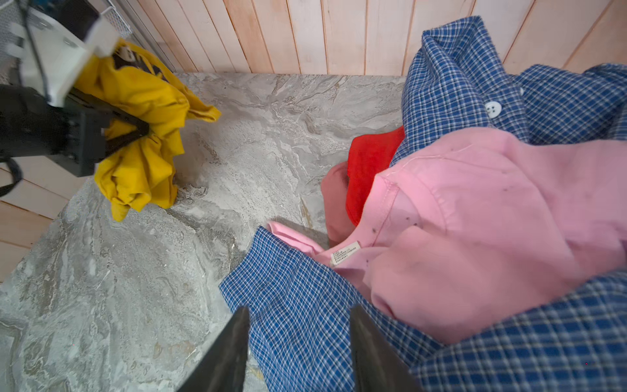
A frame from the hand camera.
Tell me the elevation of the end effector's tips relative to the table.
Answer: About 6.7 inches.
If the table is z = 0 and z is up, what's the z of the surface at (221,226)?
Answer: About 0.0 inches.
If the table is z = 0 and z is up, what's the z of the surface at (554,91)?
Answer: About 3.7 inches.
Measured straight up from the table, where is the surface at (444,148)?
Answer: About 4.4 inches.
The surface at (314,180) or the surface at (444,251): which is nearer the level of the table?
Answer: The surface at (314,180).
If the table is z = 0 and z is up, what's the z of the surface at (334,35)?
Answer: About 2.0 inches.
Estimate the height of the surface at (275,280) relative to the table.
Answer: About 0.7 inches.
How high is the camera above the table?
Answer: About 10.8 inches.
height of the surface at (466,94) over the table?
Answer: About 4.8 inches.
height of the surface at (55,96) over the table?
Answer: About 8.1 inches.
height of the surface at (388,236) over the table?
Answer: About 2.8 inches.
